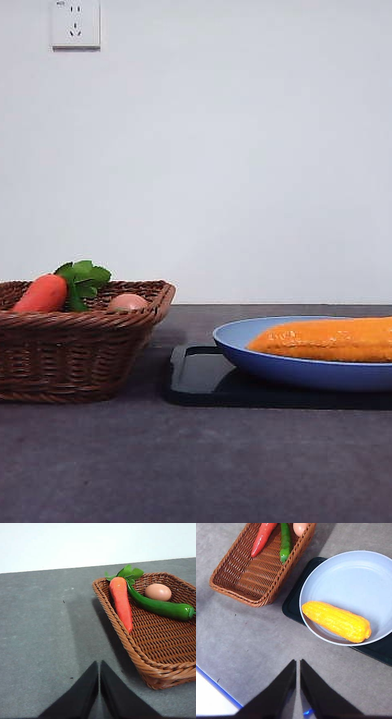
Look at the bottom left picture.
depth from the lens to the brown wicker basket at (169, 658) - 11 inches
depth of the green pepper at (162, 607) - 15 inches
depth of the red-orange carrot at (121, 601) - 14 inches
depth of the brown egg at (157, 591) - 16 inches
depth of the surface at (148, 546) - 30 inches
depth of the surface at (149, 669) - 8 inches
